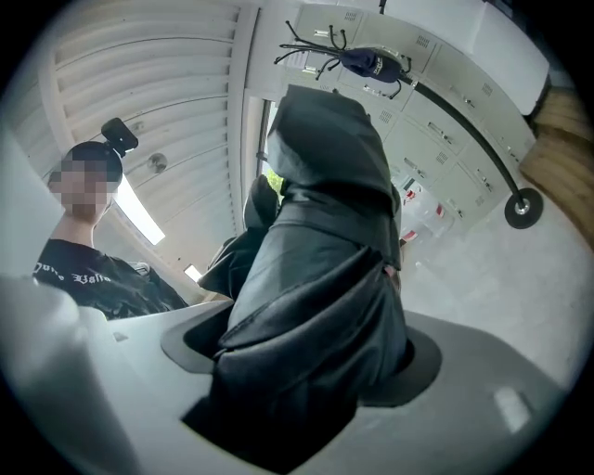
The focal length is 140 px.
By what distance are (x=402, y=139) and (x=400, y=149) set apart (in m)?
0.07

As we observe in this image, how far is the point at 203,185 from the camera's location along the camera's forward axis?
6.451ft

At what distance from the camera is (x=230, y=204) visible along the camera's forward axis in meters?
2.84

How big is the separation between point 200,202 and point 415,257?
3.06 metres

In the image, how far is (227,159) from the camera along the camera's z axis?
206.9cm

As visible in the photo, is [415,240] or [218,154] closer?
[415,240]

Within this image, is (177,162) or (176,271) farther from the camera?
(176,271)

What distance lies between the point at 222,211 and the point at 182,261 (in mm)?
1329

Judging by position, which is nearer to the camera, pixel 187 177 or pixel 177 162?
pixel 177 162

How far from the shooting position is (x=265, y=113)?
168.4cm

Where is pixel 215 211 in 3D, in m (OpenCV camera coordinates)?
(-1.571, -0.478, 2.567)

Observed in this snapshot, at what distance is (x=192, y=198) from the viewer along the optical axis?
1917 millimetres

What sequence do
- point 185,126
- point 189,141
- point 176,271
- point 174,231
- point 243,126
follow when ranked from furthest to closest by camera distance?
point 176,271, point 174,231, point 243,126, point 189,141, point 185,126

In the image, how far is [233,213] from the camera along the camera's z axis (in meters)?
3.14

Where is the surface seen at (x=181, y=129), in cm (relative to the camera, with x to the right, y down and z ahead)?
(-132.9, -124.3, 113.7)

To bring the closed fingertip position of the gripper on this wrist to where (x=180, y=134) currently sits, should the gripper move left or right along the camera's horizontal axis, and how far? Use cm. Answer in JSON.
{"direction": "left", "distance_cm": 134.6}

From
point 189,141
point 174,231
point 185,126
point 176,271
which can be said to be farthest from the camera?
point 176,271

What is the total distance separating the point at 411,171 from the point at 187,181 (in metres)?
2.54

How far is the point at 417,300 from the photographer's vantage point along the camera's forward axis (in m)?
0.84

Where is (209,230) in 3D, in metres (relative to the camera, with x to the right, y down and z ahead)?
(-1.796, -0.093, 2.693)

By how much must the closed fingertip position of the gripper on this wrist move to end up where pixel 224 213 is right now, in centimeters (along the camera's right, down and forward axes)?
(-151.5, -51.0, 272.4)

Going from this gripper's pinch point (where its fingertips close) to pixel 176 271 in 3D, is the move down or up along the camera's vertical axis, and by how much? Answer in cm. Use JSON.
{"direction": "down", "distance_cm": 70.7}

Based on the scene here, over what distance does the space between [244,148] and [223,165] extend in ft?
1.61

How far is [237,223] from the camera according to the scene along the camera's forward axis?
338.0 centimetres

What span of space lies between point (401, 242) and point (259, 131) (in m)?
2.50

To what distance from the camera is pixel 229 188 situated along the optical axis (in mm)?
2552

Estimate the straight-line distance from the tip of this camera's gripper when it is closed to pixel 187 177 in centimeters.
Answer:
232.9
